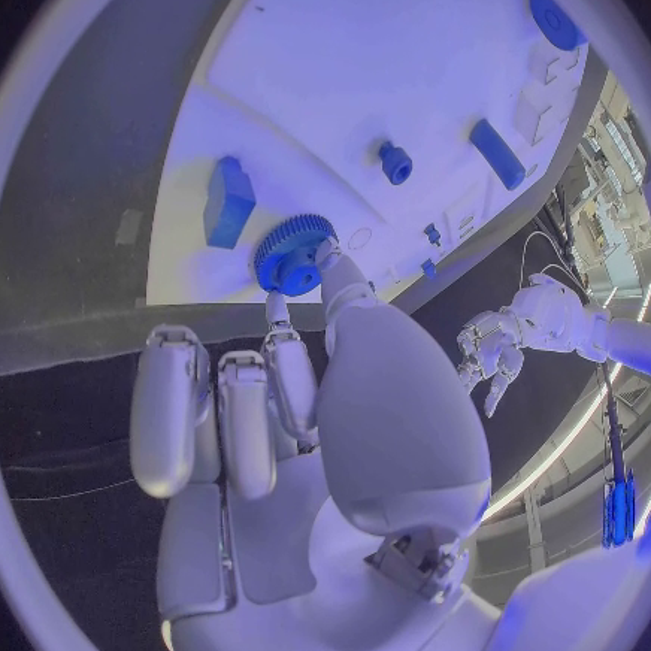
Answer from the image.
Prompt: What is the depth value of the small blue peg located at <396, 160>?
Response: 76mm.

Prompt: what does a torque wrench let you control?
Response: it lets you control how tightly a bolt or nut is turned.

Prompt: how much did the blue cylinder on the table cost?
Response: i can't tell its price from a photo.

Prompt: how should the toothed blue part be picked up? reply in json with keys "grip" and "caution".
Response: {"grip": "pinch it between the thumb and a finger on opposite sides", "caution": "squeeze gently so the teeth don't get damaged"}

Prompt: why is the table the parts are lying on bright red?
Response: it isn't red, the table top looks white with a bluish-purple tint.

